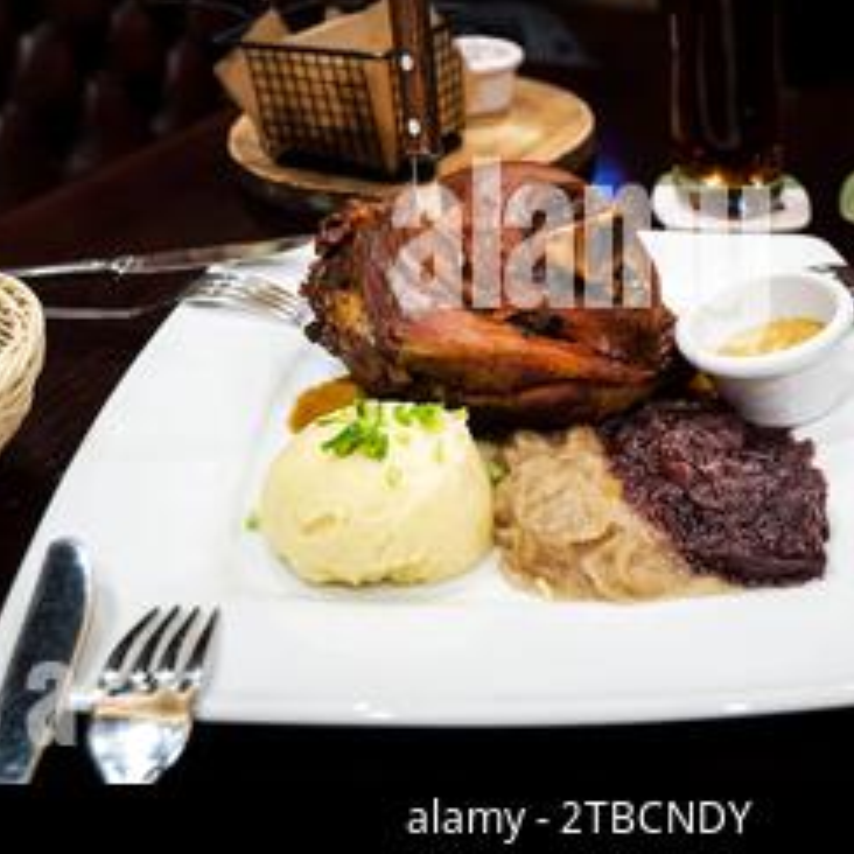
> How wide should I open the fingers to get around the small white bowl of mustard? Give it in cm.
About 6.2 cm.
> Tell me which of the small white bowl of mustard and the white square plate is more distant from the lens.
The small white bowl of mustard.
> Need to know how long the crispy pork skin is before moving on. Give it in cm.
About 14.0 cm.
> Estimate how far from the lens the crispy pork skin is. Give it in cm.
About 78.7 cm.
